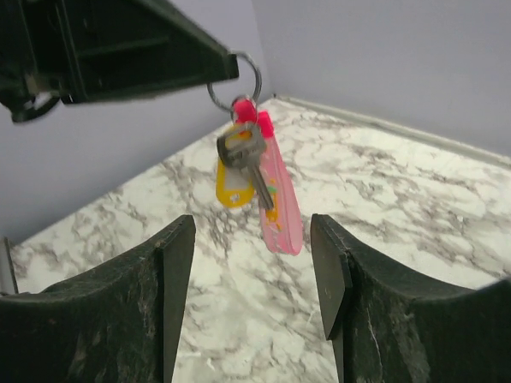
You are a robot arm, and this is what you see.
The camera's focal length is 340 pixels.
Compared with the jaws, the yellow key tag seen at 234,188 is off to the left.
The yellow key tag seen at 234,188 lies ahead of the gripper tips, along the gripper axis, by 30 mm.
